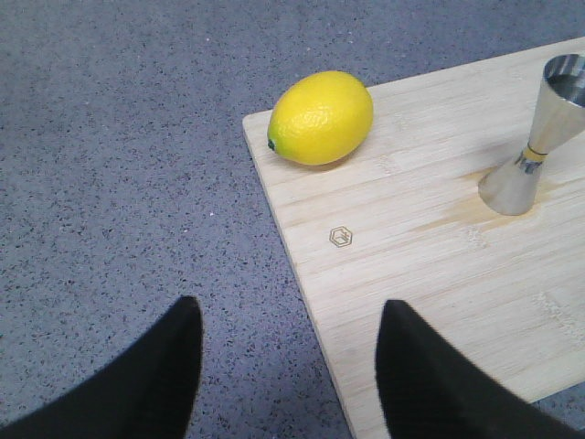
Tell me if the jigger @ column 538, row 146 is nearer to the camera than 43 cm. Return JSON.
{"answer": true}

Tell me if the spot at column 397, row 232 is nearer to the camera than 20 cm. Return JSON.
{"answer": false}

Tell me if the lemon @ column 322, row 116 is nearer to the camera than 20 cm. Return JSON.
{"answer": false}

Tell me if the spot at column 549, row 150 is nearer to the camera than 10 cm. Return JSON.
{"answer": false}

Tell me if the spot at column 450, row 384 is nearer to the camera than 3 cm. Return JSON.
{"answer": false}

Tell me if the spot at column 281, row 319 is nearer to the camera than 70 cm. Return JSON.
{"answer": true}

